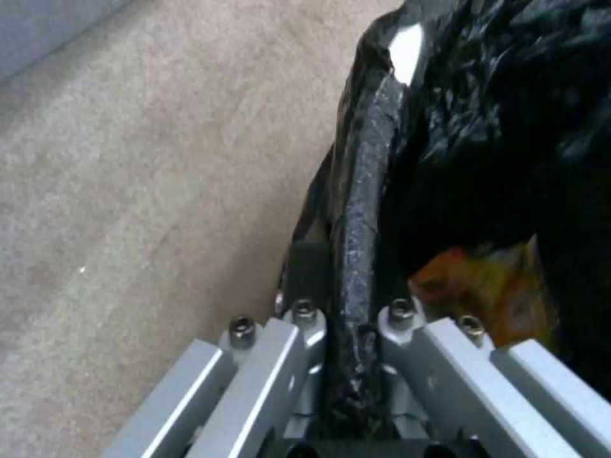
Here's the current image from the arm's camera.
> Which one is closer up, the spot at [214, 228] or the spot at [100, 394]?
the spot at [100, 394]
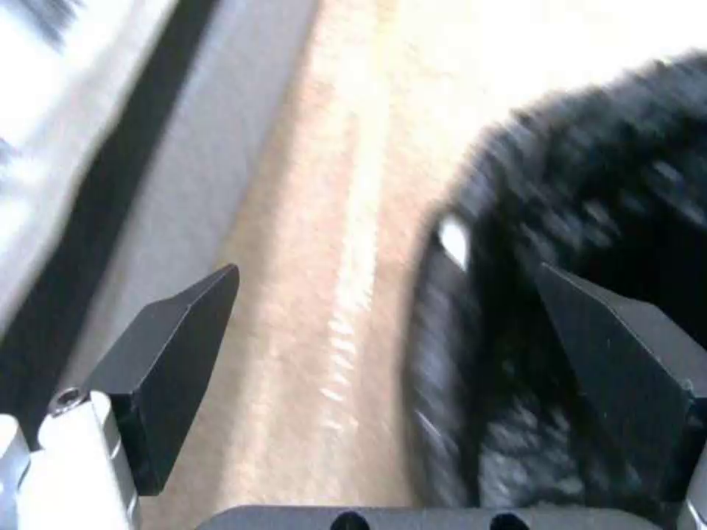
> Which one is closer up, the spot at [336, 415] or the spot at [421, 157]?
the spot at [336, 415]
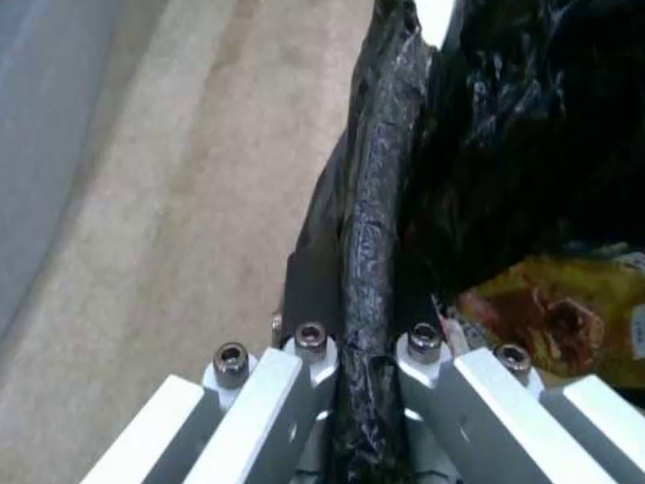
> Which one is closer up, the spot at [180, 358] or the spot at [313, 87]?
the spot at [180, 358]
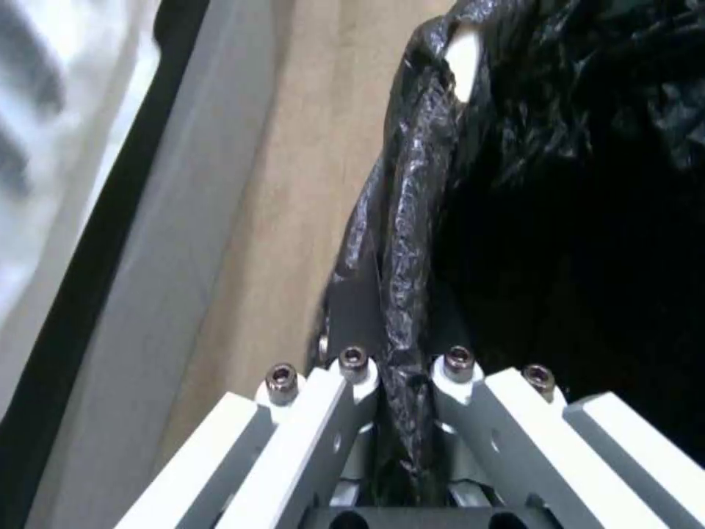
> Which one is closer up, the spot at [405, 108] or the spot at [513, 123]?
the spot at [405, 108]
